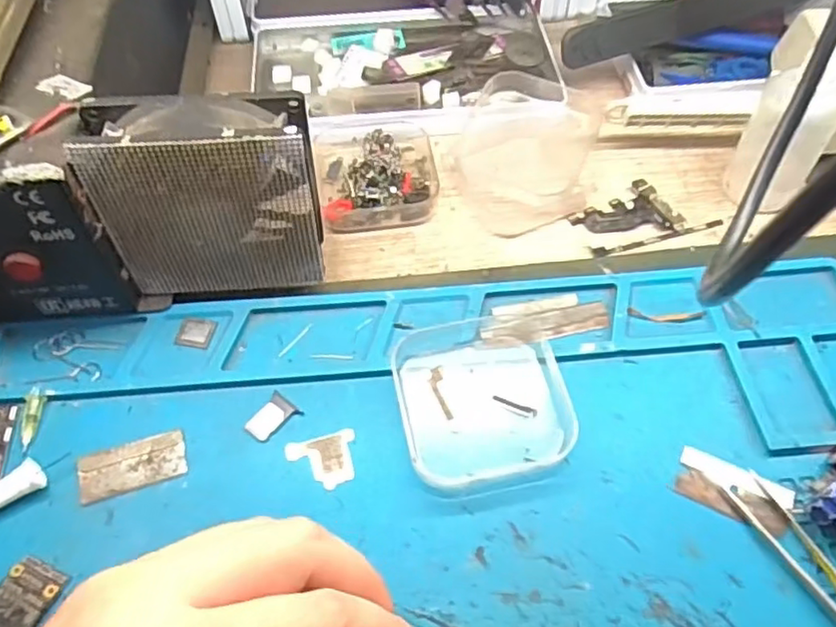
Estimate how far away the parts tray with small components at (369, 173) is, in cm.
32.2
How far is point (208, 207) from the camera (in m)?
0.237
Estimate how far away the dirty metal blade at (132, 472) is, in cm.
23.8
